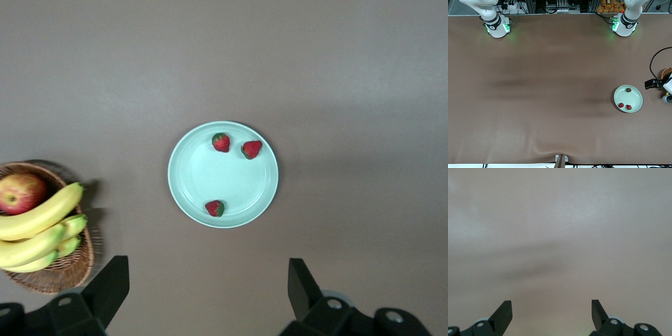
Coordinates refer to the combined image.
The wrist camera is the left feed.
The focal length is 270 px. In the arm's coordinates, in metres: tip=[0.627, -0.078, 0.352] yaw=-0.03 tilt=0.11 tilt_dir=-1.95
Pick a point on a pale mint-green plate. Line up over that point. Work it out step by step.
Pale mint-green plate: pixel (210, 174)
Spot straight below the gripper: (227, 169)
Offset right in the picture ~ -0.032 m
Offset up in the picture ~ -0.010 m
Picture right, in the arm's axes = (cos(yaw), sin(yaw)) = (cos(-0.03), sin(-0.03)) = (1.000, -0.030)
Picture up, in the arm's axes = (-sin(yaw), cos(yaw)) = (0.030, 1.000)
Move = offset right * picture right + offset up * picture up = -0.032 * (1.000, -0.030) + (-0.010) * (0.030, 1.000) = (-0.032, -0.009) m
New position = tip + move = (0.627, -0.078) + (-0.032, -0.009) = (0.595, -0.087) m
Length of the move = sqrt((-0.032)**2 + (-0.009)**2) = 0.033 m
Lined up to begin with (within 0.02 m)? 0.033 >= 0.02, so no
